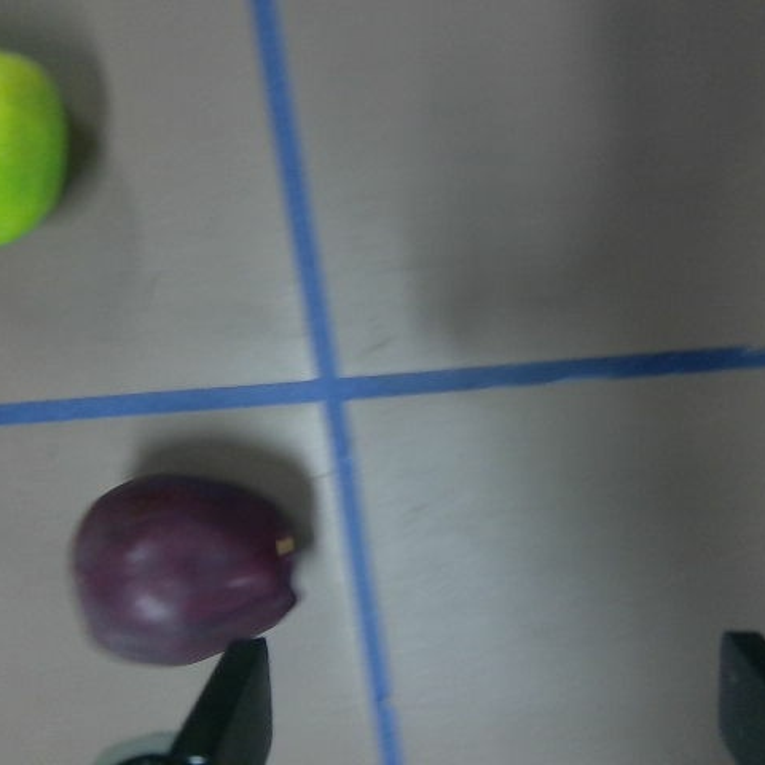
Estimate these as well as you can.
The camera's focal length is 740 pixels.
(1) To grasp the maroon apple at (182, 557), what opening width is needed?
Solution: 81mm.
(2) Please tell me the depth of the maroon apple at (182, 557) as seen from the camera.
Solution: 278mm.
